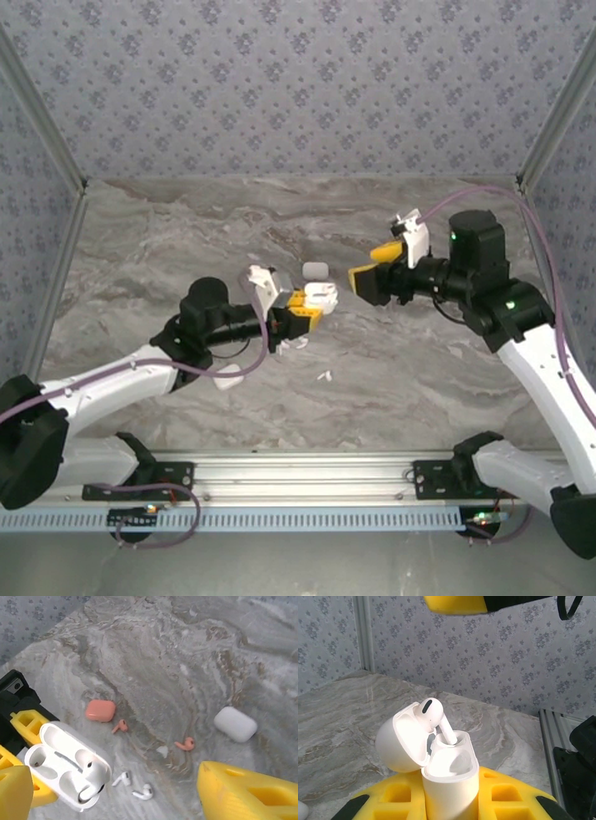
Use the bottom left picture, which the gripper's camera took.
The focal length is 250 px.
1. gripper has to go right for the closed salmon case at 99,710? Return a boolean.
false
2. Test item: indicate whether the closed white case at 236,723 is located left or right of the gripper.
right
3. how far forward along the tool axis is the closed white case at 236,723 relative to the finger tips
249 mm
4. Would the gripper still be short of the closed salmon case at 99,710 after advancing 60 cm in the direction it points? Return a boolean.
false
